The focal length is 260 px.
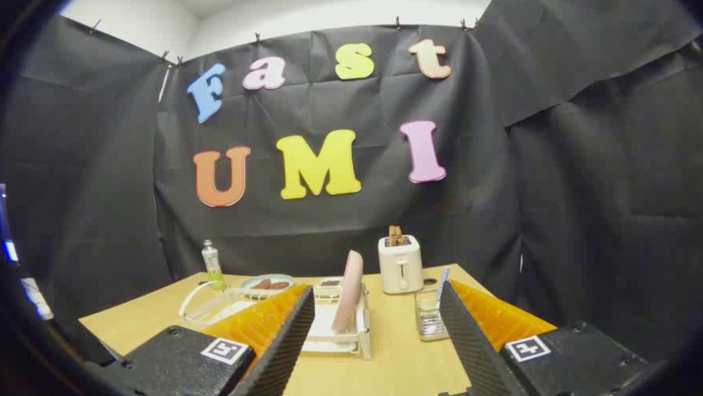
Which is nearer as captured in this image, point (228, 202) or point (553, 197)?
point (553, 197)

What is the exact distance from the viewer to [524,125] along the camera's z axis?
33.29 inches

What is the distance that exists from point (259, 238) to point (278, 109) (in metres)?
0.678

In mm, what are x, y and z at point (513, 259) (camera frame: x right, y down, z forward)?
(744, 341, 986)

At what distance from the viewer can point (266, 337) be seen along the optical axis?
0.087 meters

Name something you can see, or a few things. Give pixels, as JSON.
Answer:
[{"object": "white dish rack", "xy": [332, 335]}, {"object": "spoon", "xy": [446, 272]}]

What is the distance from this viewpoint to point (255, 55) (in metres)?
1.123

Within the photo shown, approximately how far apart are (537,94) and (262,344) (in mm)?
1086

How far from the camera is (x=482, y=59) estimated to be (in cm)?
101.2

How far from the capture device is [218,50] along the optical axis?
1.126m

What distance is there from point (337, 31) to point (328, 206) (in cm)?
107.0

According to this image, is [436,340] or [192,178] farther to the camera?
[192,178]

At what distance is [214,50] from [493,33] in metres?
1.649

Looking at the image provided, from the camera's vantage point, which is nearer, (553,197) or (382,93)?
(553,197)

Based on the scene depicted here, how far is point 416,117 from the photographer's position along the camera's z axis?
107.3cm

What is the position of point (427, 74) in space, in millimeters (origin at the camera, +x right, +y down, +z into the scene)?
(355, -685, 1067)

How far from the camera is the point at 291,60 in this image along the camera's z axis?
1.111m

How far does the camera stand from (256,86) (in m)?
1.109
